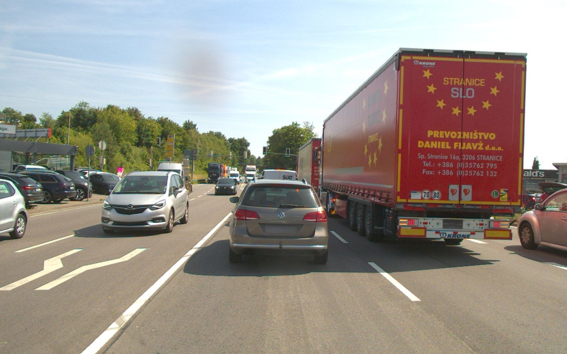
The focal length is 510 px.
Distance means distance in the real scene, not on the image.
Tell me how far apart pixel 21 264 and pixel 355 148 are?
9338mm

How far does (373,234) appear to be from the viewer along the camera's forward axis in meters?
12.8

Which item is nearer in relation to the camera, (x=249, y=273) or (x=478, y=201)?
(x=249, y=273)

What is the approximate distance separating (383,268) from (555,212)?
5.01 meters

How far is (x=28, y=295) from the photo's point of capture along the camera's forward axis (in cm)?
670

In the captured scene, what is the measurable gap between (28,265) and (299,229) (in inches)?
185

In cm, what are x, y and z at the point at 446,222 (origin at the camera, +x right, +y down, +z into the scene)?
(333, 89, 1043)

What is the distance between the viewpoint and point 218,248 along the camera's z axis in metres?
10.9

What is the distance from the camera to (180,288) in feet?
23.2

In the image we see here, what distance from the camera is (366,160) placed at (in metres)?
13.3

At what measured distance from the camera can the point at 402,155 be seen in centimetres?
1008

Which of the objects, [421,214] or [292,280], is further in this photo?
[421,214]

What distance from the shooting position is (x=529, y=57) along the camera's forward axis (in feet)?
33.1

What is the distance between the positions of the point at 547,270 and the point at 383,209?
4342mm

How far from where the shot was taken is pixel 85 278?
7681mm

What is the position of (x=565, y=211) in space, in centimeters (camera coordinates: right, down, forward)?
(704, 83, 1270)

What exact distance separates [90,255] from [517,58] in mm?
9153

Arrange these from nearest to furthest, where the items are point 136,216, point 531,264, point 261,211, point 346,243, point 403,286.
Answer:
point 403,286 < point 261,211 < point 531,264 < point 346,243 < point 136,216

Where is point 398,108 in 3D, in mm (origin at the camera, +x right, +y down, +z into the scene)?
(2285, -1298, 10164)

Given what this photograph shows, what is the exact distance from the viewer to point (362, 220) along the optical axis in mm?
14327

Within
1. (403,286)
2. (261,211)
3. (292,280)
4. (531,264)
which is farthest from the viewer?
(531,264)

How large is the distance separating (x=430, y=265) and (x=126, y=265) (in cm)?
543

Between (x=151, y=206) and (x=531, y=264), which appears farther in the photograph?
(x=151, y=206)
